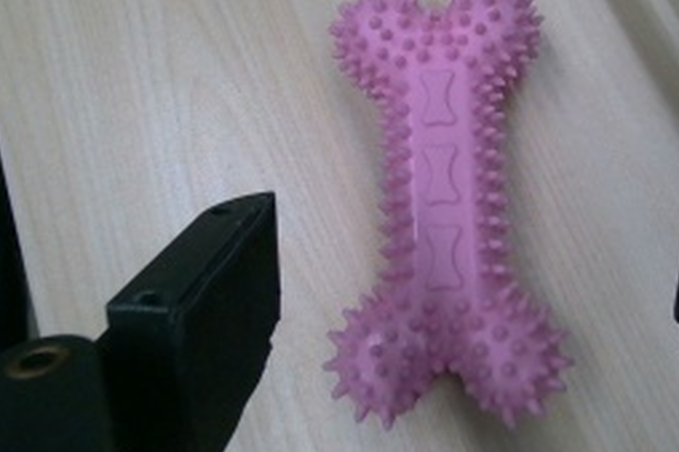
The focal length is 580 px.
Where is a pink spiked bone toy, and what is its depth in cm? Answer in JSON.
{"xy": [447, 316], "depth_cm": 13.6}
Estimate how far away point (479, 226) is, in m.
0.141
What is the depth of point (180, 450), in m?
0.069
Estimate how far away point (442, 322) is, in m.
0.136
